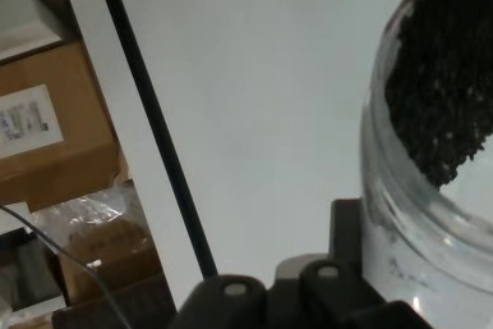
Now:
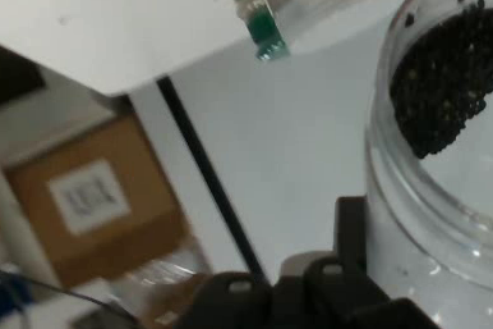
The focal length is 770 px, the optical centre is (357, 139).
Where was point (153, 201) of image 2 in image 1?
[90, 134]
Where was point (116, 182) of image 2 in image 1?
[53, 110]
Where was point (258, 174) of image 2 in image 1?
[202, 116]
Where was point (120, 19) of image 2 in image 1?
out of view
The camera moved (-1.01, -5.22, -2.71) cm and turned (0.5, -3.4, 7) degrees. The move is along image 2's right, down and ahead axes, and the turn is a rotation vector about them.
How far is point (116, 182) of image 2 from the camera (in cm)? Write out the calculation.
Match in image 1: (53, 110)
Lens distortion: small
Corrected for the turn = (53, 110) rotated by (-0.5, 3.4, -7) degrees = (104, 151)
Shift in y = 151 - 182 = -31 px
Pixels from centre = 151 - 139 = 12 px
Depth = (focal length * move down - pixels from centre * move ahead) / shift = (770 * (-5.22) - 12 * (-2.71)) / (-31) = (-4019.4 - (-32.52)) / (-31) = -3986.88 / (-31) = 128.6 cm
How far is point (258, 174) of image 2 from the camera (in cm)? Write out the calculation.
Match in image 1: (202, 116)
Lens distortion: small
Corrected for the turn = (202, 116) rotated by (-0.5, 3.4, -7) degrees = (248, 139)
Shift in y = 139 - 174 = -35 px
Pixels from centre = 139 - 139 = 0 px
Depth = (focal length * move down - pixels from centre * move ahead) / shift = (770 * (-5.22) - 0 * (-2.71)) / (-35) = (-4019.4 - 0) / (-35) = -4019.4 / (-35) = 114.8 cm
